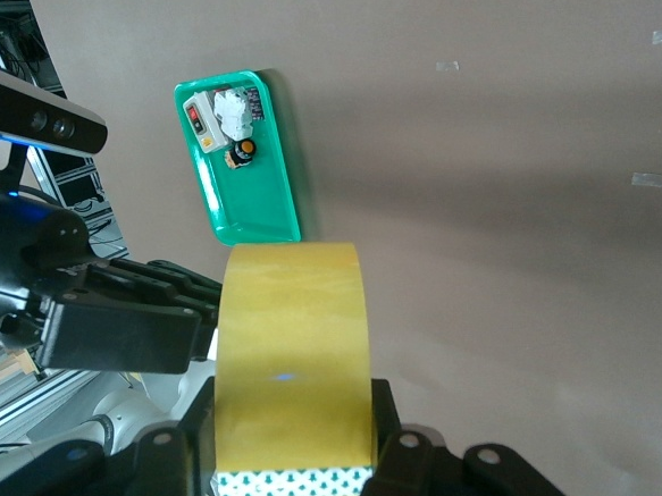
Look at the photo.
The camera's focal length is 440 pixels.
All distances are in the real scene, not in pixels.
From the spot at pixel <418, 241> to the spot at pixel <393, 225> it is 46 millimeters.
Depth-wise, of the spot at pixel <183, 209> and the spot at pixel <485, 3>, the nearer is the spot at pixel <485, 3>.
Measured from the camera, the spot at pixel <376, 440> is 125 millimeters away.
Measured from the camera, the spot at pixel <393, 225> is 667 millimeters away.
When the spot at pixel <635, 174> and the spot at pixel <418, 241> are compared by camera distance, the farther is the spot at pixel <418, 241>.
